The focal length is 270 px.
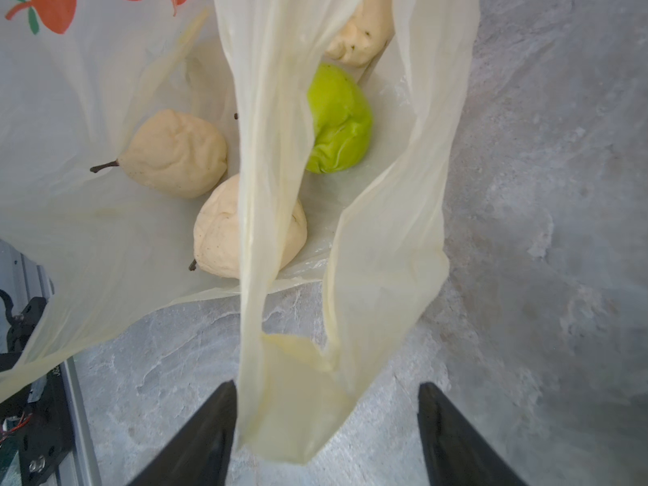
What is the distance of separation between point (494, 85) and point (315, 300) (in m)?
0.189

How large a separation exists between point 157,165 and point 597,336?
308 mm

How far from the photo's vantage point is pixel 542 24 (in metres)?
0.180

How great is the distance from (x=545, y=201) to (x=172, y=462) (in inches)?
7.97

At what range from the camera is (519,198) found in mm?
163

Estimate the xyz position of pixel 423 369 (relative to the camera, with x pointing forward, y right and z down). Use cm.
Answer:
(16.4, 6.1, 7.2)

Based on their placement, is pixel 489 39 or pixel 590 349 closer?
pixel 590 349

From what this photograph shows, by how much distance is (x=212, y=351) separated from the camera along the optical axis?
0.234 m

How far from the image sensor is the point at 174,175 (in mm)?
229

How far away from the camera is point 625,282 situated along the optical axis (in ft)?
0.440

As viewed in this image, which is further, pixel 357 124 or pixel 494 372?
pixel 357 124

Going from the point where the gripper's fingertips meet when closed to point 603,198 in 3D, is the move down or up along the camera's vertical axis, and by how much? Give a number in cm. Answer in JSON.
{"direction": "up", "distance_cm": 7.4}

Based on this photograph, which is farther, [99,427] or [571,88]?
[99,427]

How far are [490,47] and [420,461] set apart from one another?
25.9cm

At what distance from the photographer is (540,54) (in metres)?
0.176

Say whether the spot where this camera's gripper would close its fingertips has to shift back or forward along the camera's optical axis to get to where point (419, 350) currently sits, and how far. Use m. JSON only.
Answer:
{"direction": "forward", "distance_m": 0.072}

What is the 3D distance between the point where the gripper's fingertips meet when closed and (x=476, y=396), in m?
0.103

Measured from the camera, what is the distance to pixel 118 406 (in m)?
0.267

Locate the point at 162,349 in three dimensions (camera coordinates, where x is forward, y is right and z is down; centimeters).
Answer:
(26.0, -15.1, 9.3)

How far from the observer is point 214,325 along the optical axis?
9.44 inches

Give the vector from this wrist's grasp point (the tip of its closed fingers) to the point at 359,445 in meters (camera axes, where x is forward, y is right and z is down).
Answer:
(0.075, 0.019, 0.068)

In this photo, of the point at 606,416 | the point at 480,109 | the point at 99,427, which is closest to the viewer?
the point at 606,416

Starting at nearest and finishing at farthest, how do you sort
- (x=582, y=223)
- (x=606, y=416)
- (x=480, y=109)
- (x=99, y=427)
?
(x=606, y=416) → (x=582, y=223) → (x=480, y=109) → (x=99, y=427)

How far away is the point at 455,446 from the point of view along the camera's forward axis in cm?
6.7

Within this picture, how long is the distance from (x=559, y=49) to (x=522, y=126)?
0.053 meters

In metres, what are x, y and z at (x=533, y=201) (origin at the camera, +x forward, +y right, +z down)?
(0.159, 0.126, -0.023)
